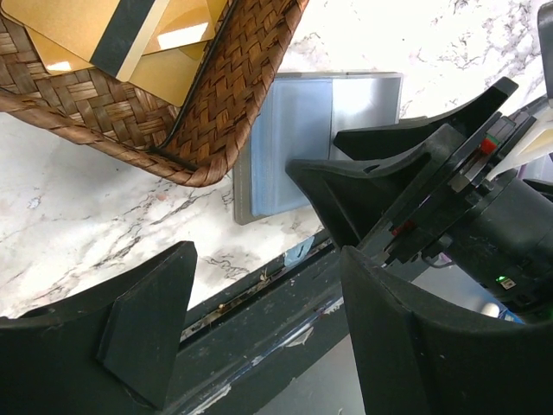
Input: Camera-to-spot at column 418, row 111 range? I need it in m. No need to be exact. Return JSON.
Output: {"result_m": 0.34}
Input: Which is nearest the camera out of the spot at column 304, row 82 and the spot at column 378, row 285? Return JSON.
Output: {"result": "spot at column 378, row 285"}
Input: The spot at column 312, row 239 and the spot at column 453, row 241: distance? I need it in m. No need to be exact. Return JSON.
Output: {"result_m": 0.16}
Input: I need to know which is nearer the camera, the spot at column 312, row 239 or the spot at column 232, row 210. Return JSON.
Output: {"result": "spot at column 232, row 210"}
